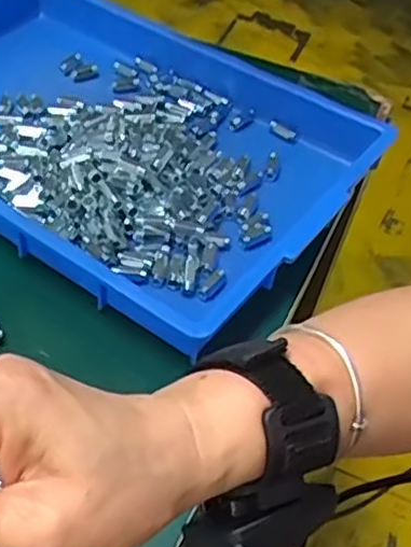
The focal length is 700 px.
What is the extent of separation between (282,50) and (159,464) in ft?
7.597

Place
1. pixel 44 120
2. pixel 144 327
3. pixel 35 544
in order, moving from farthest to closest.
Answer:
pixel 44 120
pixel 144 327
pixel 35 544

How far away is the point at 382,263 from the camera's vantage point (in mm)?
1767

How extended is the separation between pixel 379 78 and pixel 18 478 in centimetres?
235.2

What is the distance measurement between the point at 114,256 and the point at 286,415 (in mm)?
296

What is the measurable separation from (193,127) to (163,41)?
0.109 metres

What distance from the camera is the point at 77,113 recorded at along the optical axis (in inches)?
25.55

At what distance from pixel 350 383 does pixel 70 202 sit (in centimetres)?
33.5

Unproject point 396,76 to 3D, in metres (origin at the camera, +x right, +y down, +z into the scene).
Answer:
(0.604, -0.624, 2.360)

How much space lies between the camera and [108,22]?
0.726 metres

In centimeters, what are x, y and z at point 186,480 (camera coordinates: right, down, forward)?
(-0.7, 7.2, 23.7)

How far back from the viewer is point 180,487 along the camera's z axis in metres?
0.236

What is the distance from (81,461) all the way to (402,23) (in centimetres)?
256.4

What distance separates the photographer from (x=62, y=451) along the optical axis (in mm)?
211

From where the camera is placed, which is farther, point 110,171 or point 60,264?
point 110,171

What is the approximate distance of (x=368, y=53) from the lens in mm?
2287

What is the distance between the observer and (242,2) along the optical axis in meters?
2.479

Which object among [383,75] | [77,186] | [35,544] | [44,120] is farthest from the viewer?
[383,75]

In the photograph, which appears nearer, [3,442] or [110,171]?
[3,442]

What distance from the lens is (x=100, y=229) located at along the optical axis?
0.543 metres

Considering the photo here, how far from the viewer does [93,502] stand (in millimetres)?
213

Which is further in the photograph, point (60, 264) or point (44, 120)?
point (44, 120)

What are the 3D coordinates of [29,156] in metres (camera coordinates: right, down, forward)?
(-0.149, -0.099, 0.590)
